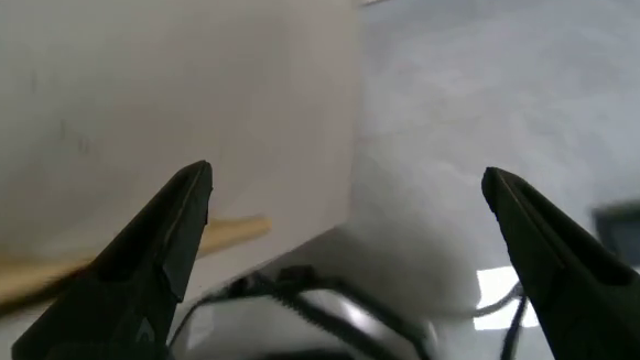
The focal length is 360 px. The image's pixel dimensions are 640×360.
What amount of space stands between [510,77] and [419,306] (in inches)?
19.48

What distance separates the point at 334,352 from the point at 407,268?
27.2 centimetres

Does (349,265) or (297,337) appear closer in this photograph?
(297,337)

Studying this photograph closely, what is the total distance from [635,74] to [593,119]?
4.28 inches

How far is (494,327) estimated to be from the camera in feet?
2.274

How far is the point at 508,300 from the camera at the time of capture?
689mm

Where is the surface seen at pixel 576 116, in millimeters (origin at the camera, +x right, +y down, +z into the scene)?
(487, -121, 675)

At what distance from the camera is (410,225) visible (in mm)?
742

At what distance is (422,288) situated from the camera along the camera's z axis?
0.732 metres

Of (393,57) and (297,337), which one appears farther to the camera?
(393,57)

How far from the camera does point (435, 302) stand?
2.380 feet

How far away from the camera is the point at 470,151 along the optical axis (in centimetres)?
71.7

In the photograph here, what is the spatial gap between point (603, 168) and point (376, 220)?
1.416 feet

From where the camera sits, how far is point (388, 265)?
0.752 metres

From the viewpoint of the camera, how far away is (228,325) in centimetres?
57.2

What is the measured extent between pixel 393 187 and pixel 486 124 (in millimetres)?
220

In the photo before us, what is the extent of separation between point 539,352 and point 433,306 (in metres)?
0.206

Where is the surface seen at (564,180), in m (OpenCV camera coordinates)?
(0.462, 0.000, 0.672)

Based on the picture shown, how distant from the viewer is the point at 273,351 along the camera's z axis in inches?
21.62

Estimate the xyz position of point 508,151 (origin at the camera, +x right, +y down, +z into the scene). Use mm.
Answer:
(369, -56, 701)
